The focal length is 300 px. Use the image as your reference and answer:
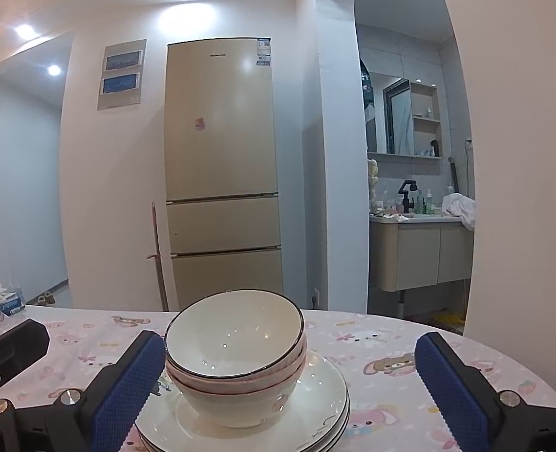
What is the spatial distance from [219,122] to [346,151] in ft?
2.132

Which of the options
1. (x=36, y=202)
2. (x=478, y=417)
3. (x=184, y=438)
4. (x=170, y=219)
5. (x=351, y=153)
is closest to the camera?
(x=478, y=417)

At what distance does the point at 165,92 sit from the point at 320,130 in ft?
2.652

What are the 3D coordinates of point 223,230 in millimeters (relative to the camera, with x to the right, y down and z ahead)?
(-250, 18, 1354)

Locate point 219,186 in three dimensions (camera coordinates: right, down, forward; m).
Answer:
(-0.264, -0.181, 1.337)

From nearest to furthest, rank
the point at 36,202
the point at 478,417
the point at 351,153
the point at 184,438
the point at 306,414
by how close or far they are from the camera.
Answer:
the point at 478,417 < the point at 184,438 < the point at 306,414 < the point at 351,153 < the point at 36,202

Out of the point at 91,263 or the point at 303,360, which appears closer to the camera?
the point at 303,360

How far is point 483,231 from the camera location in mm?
496

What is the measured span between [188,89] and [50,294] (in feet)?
9.778

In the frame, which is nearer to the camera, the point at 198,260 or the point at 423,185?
the point at 198,260

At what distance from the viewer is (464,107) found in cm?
181.7

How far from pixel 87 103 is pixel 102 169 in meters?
0.509

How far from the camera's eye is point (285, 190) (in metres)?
1.900

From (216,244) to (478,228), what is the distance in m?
1.091

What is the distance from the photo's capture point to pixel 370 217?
5.265ft

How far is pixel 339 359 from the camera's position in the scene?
0.381 m

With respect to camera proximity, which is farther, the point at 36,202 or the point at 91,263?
the point at 36,202

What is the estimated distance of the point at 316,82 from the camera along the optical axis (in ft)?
4.937

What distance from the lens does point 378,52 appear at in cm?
191.5

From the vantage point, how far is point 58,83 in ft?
7.599

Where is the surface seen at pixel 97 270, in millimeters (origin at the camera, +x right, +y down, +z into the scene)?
(-1206, 274, 1725)

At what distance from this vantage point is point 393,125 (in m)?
1.996

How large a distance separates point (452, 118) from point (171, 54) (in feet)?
6.639
